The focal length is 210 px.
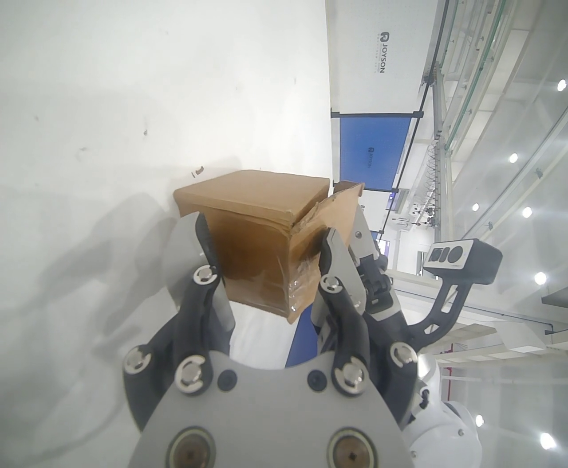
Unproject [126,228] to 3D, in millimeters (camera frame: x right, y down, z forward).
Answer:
(-79, -2, 109)

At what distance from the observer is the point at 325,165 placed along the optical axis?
0.53m

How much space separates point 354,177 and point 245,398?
4.10 meters

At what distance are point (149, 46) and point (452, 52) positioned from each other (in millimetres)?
6039

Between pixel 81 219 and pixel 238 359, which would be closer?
pixel 81 219

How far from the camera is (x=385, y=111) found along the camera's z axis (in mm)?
2684

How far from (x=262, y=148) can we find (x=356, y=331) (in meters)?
0.20

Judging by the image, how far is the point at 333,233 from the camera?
0.404 ft

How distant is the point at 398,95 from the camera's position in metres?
2.46

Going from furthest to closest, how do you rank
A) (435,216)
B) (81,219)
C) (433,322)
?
(435,216)
(433,322)
(81,219)

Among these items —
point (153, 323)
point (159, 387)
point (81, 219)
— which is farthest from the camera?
point (153, 323)

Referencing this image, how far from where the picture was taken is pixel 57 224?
81 millimetres

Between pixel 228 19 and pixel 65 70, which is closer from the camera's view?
pixel 65 70

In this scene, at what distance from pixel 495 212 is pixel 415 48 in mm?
4200

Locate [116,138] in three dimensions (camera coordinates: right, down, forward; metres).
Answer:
(-0.075, -0.045, 0.096)

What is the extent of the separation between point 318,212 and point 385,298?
123 millimetres

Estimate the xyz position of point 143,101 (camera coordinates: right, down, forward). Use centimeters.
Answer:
(-6.7, -6.7, 10.4)

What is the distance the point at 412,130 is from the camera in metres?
2.72

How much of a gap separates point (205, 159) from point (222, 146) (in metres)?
0.02

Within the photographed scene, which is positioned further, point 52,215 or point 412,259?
point 412,259

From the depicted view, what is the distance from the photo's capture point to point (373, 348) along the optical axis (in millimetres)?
76

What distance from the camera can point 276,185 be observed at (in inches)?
5.43

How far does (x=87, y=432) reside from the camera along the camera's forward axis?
0.336 ft
